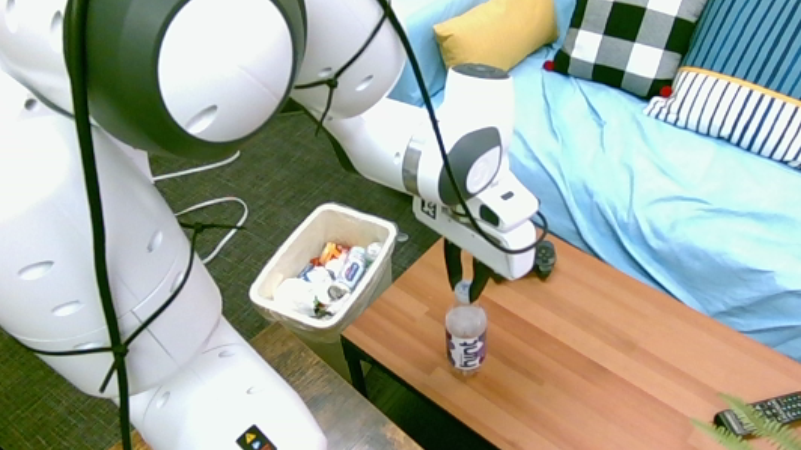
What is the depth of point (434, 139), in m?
0.61
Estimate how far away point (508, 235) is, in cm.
71.5
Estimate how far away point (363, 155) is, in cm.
65.0
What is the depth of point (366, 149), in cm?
64.5
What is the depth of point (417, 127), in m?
0.62
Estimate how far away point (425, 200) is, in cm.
83.2
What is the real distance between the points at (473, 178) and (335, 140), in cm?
15.9
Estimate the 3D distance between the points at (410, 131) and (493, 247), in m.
0.21
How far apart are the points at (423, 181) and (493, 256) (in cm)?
19.0
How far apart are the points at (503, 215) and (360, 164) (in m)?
0.18
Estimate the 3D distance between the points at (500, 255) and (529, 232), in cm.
4.9
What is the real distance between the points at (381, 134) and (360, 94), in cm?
21.1
